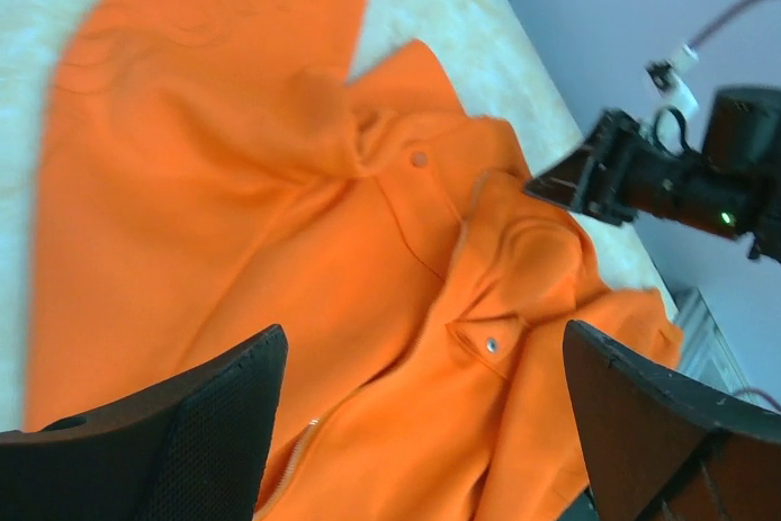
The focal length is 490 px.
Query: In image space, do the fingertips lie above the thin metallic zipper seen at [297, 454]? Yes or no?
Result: Yes
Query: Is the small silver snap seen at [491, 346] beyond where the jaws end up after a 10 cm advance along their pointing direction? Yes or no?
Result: Yes
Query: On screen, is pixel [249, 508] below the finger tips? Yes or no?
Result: Yes
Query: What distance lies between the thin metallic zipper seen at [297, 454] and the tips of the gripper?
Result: Around 0.267 m
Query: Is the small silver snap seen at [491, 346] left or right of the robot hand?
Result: Right
